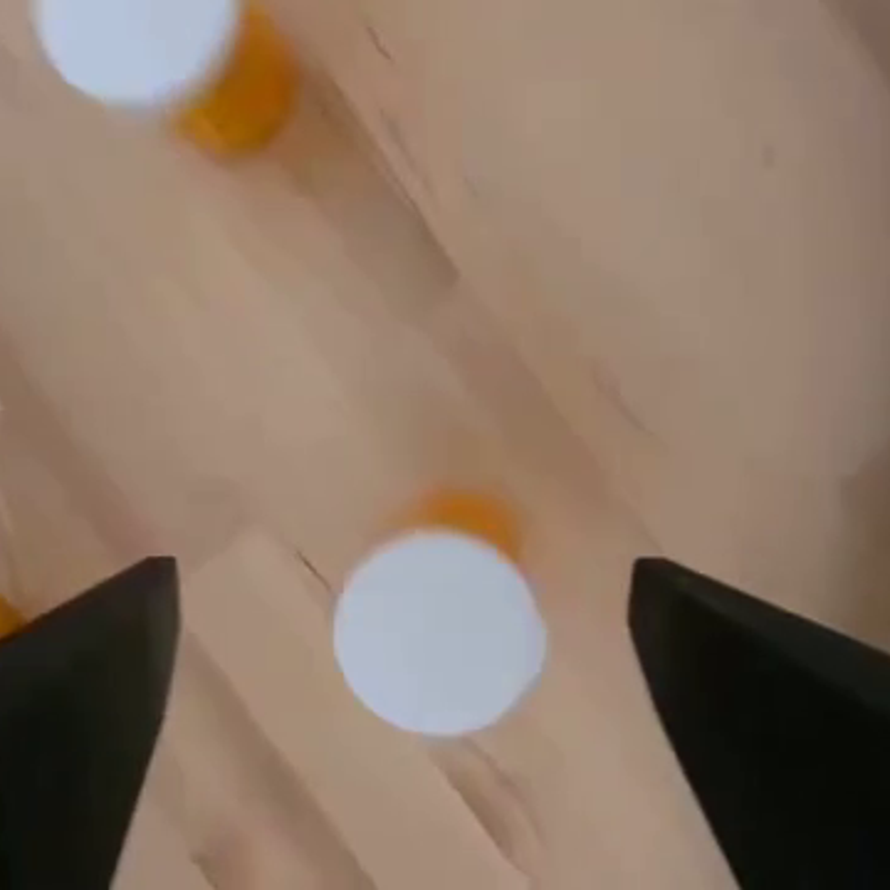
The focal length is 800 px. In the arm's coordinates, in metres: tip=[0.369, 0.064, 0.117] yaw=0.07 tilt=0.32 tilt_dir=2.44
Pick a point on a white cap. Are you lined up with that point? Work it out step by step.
White cap: at (438, 631)
Going straight down, the gripper lands at: (475, 458)
Error right in the image ≈ -0.002 m
Error up in the image ≈ -0.028 m
Image right, in the arm's axes = (cos(yaw), sin(yaw)) = (cos(0.07), sin(0.07)) = (0.998, 0.070)
Image up, in the arm's axes = (-sin(yaw), cos(yaw)) = (-0.070, 0.998)
Move = error right · image right + error up · image up = -0.002 · (0.998, 0.070) + (-0.028) · (-0.070, 0.998) = (0.000, -0.028) m
Target = tip + move = (0.369, 0.064) + (0.000, -0.028) = (0.369, 0.036) m
Distance to move = √(0.000² + (-0.028)²) = 0.028 m
Lined up (within 0.02 m)? 0.028 ≥ 0.02, so no
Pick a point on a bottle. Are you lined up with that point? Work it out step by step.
Bottle: at (181, 63)
Going straight down, the gripper lands at: (475, 458)
Error right in the image ≈ -0.059 m
Error up in the image ≈ 0.090 m
Image right, in the arm's axes = (cos(yaw), sin(yaw)) = (cos(0.07), sin(0.07)) = (0.998, 0.070)
Image up, in the arm's axes = (-sin(yaw), cos(yaw)) = (-0.070, 0.998)
Move = error right · image right + error up · image up = -0.059 · (0.998, 0.070) + 0.090 · (-0.070, 0.998) = (-0.065, 0.086) m
Target = tip + move = (0.369, 0.064) + (-0.065, 0.086) = (0.304, 0.150) m
Distance to move = √((-0.065)² + 0.086²) = 0.108 m
Lined up (within 0.02 m)? 0.108 ≥ 0.02, so no
